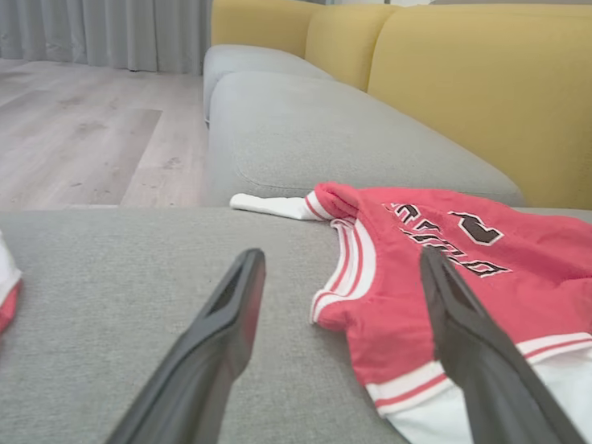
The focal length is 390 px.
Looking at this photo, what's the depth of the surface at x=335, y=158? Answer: Its depth is about 64.7 centimetres.
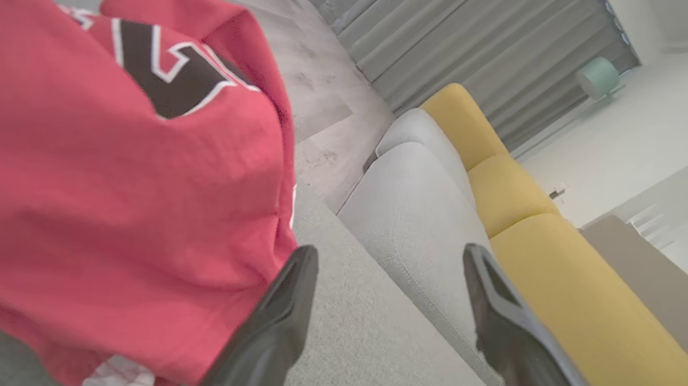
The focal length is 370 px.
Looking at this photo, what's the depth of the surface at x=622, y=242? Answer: Its depth is about 147.2 centimetres.
